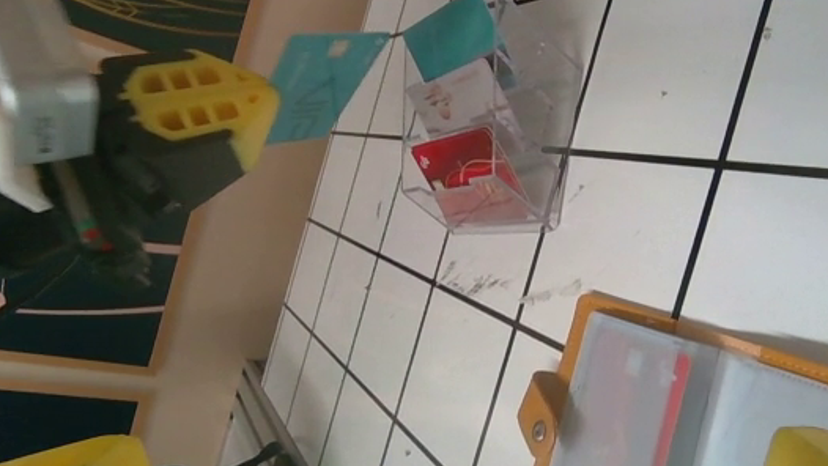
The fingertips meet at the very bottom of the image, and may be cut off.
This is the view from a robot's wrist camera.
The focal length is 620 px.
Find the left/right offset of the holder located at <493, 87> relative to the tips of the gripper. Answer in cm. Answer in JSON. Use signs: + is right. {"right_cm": 2.4}
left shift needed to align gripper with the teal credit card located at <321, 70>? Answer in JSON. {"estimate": true}
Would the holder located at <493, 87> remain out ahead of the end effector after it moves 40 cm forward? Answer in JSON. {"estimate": false}
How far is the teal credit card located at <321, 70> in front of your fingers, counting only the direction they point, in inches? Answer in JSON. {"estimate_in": 8.9}
